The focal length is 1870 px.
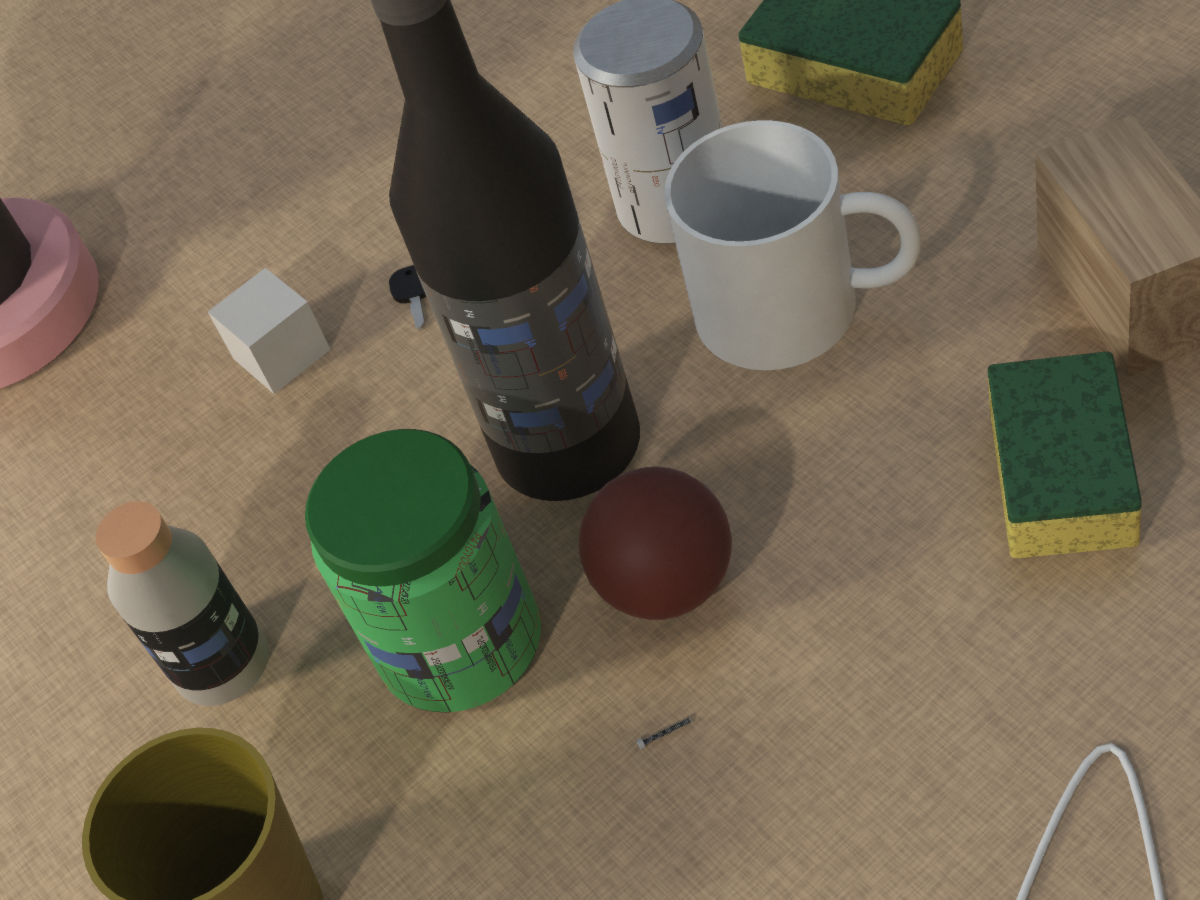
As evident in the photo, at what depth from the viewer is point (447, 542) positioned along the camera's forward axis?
77.4 cm

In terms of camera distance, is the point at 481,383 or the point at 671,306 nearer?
the point at 481,383

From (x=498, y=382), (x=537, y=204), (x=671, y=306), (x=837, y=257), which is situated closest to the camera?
(x=537, y=204)

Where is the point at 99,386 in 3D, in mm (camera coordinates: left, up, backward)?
(277, 35, -1036)

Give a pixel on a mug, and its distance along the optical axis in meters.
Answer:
(787, 272), 0.893 meters

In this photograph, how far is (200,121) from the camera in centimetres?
115.7

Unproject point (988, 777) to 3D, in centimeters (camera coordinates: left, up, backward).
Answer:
(-16.4, -13.8, -79.1)

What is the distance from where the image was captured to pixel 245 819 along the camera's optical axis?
80.9 centimetres

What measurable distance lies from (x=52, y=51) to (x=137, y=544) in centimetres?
54.2

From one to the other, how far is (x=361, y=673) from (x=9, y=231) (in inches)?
13.55

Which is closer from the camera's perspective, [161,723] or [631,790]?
[631,790]

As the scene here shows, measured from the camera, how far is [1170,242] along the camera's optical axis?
0.858 m

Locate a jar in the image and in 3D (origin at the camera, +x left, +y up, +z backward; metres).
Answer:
(423, 569), at (0.073, -0.049, -0.775)

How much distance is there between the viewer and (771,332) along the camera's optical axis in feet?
3.033

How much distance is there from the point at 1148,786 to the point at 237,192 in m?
0.628

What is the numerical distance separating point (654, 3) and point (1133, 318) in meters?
0.286

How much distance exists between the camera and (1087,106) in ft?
3.328

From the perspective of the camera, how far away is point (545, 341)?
83.4 cm

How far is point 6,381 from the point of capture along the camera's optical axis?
104.3 cm
